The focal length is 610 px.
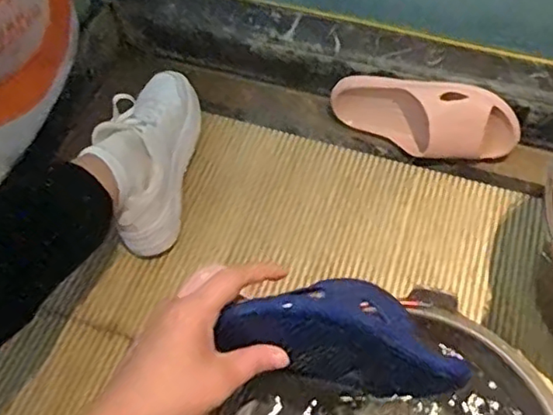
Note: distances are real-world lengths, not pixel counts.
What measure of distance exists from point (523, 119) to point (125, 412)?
663 millimetres

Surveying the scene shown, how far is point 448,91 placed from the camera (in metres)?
0.799

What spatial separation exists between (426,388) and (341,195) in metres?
0.320

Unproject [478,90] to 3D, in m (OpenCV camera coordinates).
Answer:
(0.269, -0.156, 0.790)

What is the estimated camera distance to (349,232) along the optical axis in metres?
0.800

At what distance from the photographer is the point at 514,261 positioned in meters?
0.759

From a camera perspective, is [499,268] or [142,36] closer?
[499,268]

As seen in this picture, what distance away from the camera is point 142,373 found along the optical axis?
389 millimetres

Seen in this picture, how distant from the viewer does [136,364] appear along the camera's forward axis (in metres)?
0.392

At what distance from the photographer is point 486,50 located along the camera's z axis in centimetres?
80.8

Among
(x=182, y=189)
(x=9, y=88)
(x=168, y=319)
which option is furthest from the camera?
(x=182, y=189)

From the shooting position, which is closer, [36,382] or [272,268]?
[272,268]

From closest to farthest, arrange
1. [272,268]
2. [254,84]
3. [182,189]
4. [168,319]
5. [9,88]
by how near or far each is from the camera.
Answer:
[168,319] → [272,268] → [9,88] → [182,189] → [254,84]

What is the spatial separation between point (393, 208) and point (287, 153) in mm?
168

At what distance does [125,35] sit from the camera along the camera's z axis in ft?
3.068

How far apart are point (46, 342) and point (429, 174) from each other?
0.536 metres

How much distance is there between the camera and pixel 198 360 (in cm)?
40.1

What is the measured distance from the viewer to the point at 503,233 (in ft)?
2.561

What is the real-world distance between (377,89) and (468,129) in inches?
5.33

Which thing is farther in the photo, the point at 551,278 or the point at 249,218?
the point at 249,218

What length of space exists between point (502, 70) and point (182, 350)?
0.592 metres

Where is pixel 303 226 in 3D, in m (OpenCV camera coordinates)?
(0.036, 0.025, 0.808)

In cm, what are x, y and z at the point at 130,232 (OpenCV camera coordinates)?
(-17.4, 2.9, 74.0)
